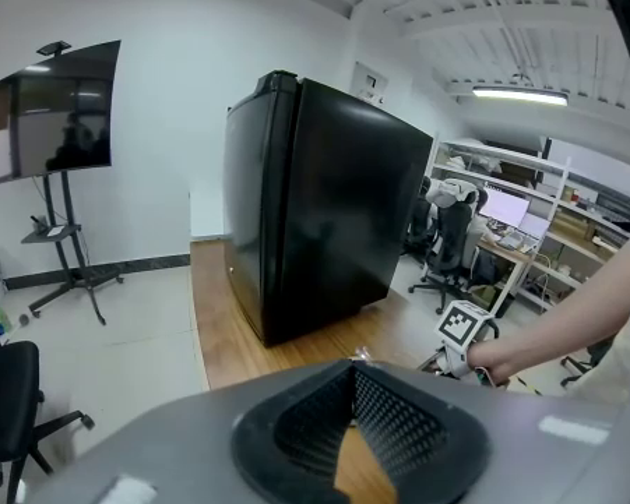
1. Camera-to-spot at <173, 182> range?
1572 mm
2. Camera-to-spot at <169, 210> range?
1647 mm
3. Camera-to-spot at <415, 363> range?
412 mm
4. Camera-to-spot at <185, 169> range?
1576 mm
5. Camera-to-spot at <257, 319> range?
409 mm
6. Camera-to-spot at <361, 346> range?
456 mm
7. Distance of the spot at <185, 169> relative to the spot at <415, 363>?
1976 mm
